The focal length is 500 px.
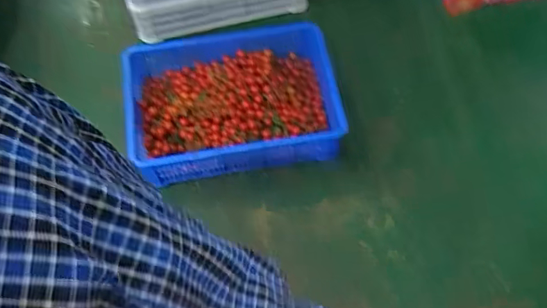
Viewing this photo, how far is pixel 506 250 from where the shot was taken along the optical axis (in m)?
1.48

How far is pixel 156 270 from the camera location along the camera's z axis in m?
0.18

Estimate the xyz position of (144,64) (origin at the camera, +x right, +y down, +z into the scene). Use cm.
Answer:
(-42.7, -29.8, 164.6)

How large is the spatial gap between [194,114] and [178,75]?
15.2cm

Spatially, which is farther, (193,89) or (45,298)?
(193,89)

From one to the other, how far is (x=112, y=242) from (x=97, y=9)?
2.05 meters

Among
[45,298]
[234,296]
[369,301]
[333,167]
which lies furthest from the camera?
[333,167]

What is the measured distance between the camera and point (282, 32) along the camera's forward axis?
5.120 ft

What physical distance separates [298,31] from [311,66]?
0.19m

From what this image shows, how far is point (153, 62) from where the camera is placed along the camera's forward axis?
163.7 centimetres

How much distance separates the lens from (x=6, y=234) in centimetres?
14.3

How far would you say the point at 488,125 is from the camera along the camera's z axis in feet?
5.11

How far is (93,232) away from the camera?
0.17 m

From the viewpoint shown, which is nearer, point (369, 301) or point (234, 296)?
point (234, 296)

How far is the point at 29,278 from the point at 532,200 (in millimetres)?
1612

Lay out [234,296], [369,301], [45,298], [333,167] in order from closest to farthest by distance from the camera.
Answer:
[45,298], [234,296], [369,301], [333,167]

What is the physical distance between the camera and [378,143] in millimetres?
1532

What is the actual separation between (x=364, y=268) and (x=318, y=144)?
1.271 feet

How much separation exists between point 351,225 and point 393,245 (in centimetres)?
13.6

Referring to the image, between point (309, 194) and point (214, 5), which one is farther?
point (214, 5)

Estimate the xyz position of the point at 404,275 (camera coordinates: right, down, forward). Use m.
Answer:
(0.376, 0.350, 1.425)

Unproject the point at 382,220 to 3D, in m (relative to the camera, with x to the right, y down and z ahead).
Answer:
(0.323, 0.197, 1.477)

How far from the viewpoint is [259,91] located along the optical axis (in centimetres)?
152.3
